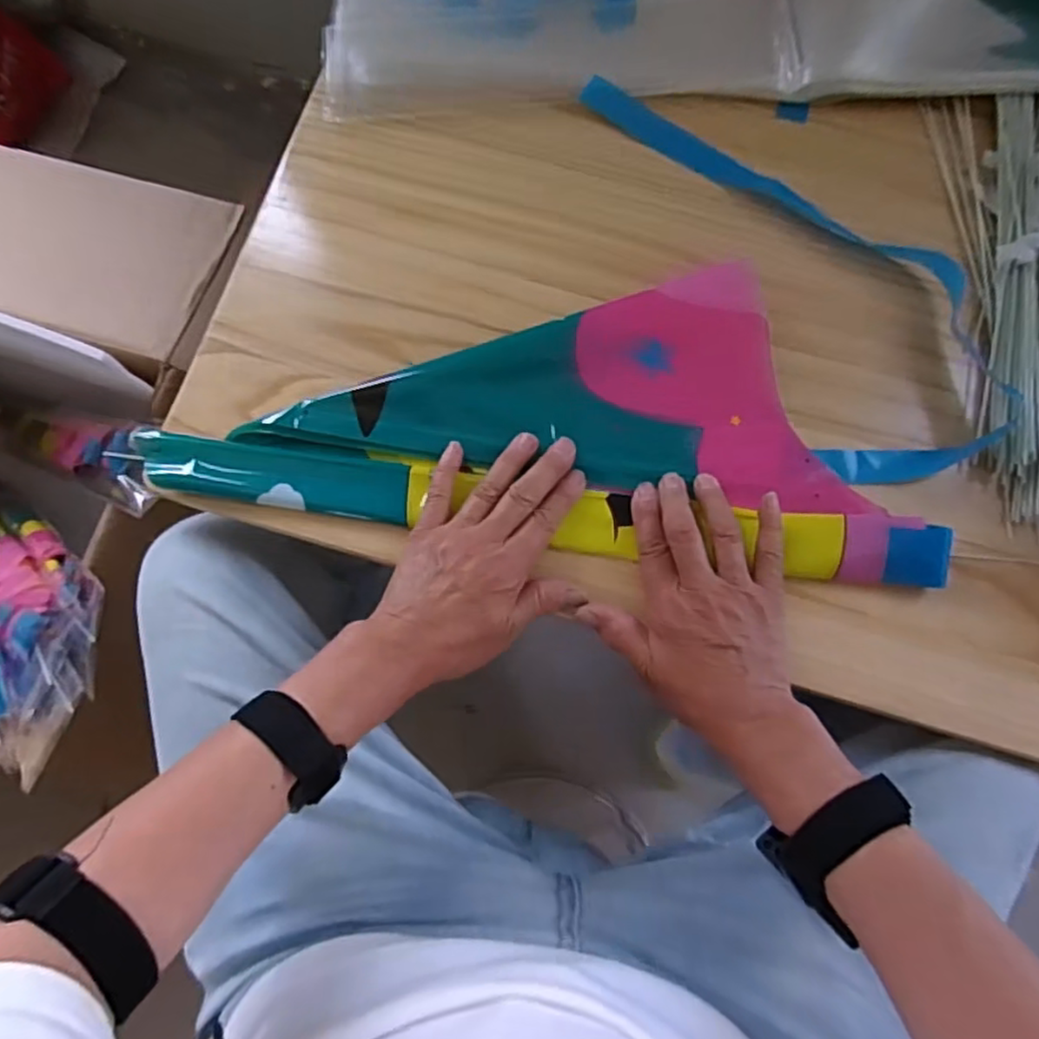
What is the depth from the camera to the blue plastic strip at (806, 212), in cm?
49.8
